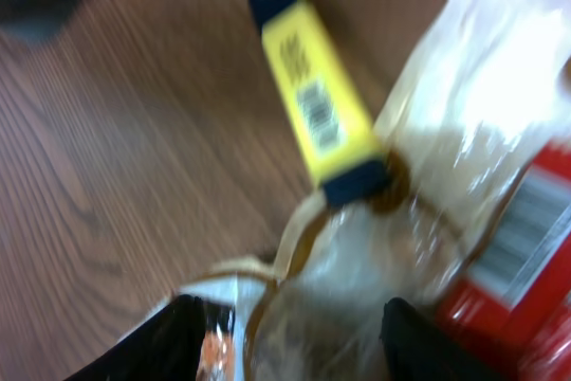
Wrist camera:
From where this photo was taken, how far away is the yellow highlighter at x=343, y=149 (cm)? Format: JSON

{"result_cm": 11.3}

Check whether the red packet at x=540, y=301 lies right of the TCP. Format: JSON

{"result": true}

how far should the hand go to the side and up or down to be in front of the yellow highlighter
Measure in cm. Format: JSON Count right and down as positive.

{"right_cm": 1.6, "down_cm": -3.6}

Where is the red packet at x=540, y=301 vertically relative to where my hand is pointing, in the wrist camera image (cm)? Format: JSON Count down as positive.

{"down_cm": -1.5}

